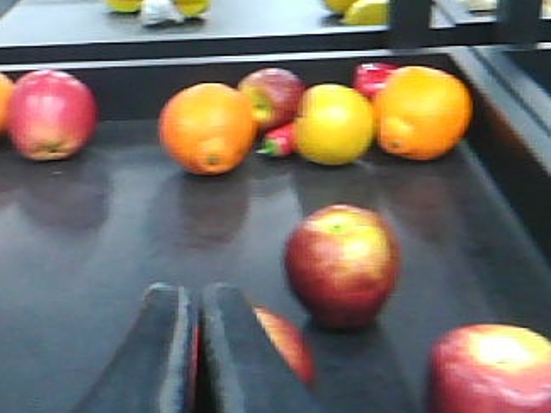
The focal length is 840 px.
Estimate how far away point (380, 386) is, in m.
0.529
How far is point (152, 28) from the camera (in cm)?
140.1
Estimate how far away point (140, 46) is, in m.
1.090
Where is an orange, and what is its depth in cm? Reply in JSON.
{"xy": [206, 123], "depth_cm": 81.6}
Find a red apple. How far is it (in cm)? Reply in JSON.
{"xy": [505, 403], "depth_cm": 42.1}
